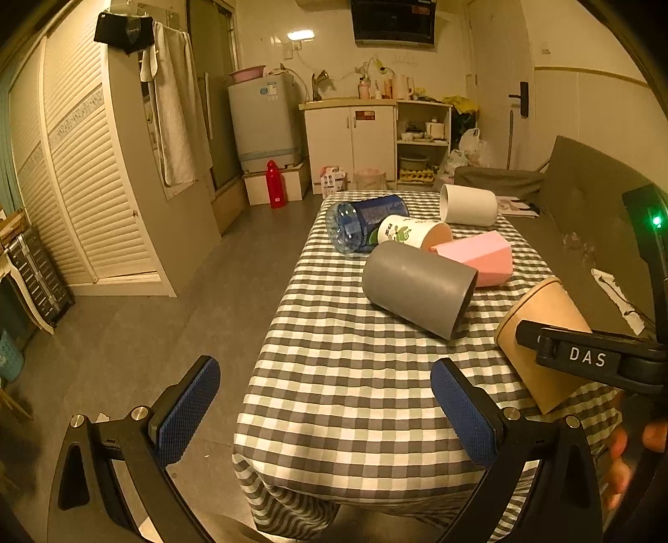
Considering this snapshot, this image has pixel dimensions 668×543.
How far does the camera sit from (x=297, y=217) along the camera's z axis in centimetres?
172.8

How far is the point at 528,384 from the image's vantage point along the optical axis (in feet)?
0.473

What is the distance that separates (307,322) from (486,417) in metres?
0.208

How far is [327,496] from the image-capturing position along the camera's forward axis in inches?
5.15

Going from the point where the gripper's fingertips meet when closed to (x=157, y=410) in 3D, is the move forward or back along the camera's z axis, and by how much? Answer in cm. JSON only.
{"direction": "back", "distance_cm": 6.5}

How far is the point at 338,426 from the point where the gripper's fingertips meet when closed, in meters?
0.079

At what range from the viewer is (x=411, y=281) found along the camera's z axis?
0.690 ft

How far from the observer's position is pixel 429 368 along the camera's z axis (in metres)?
0.200

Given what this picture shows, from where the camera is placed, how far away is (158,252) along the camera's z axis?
1006 mm

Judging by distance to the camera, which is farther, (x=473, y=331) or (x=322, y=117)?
(x=322, y=117)

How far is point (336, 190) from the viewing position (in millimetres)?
1917

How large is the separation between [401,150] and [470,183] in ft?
3.526

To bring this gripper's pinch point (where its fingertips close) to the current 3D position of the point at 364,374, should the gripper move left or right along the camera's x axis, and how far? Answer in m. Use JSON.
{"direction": "right", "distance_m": 0.034}

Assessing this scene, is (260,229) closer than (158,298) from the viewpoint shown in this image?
No

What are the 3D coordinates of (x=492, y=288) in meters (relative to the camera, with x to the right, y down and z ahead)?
(0.208, 0.004, 0.267)

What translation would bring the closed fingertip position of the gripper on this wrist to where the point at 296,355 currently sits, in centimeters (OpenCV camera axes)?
(-2.5, 2.9, 9.6)

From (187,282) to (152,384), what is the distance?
24.27 inches

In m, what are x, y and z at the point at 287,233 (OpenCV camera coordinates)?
(-0.225, -0.320, 1.545)

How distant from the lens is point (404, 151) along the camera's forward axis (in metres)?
1.894

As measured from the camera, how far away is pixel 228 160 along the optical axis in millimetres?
1718

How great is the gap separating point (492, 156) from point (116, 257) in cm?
264.7

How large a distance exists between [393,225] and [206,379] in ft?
0.914

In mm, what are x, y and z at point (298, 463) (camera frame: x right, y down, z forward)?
(-18, 123, 147)

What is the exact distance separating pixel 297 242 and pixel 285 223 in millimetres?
304

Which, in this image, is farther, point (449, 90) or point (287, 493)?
point (449, 90)

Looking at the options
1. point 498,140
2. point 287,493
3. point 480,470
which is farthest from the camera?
point 498,140

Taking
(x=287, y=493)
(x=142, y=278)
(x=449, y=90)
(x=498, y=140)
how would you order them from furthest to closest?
(x=449, y=90)
(x=498, y=140)
(x=142, y=278)
(x=287, y=493)
